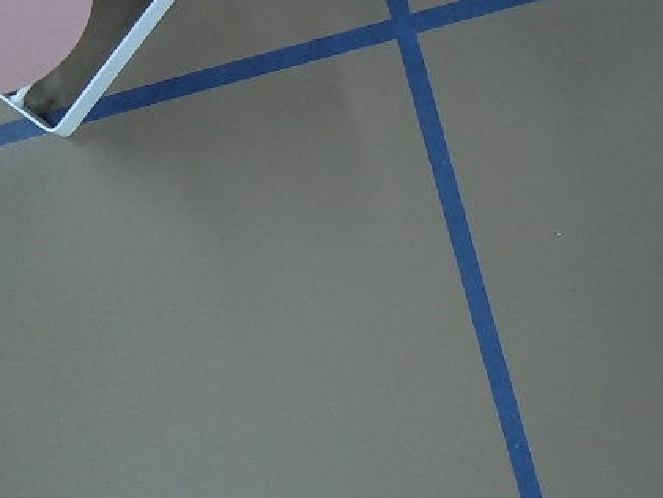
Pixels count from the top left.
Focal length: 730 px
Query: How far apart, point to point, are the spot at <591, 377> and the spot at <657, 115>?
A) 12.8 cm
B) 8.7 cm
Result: A)
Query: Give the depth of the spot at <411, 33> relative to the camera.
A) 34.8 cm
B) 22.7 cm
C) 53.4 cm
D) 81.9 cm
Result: A)
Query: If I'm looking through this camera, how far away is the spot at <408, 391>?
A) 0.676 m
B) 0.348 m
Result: B)
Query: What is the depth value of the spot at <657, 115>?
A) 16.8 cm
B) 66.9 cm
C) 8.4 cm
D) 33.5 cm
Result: D)
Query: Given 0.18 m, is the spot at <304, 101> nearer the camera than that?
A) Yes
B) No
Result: B)
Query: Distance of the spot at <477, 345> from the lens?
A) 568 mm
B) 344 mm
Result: B)
